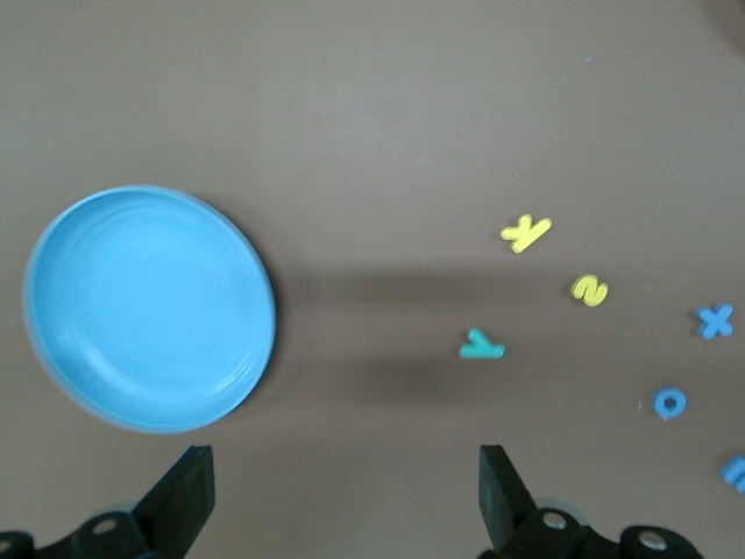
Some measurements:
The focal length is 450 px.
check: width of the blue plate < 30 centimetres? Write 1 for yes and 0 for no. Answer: 1
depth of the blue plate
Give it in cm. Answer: The camera is 36.7 centimetres from the blue plate.
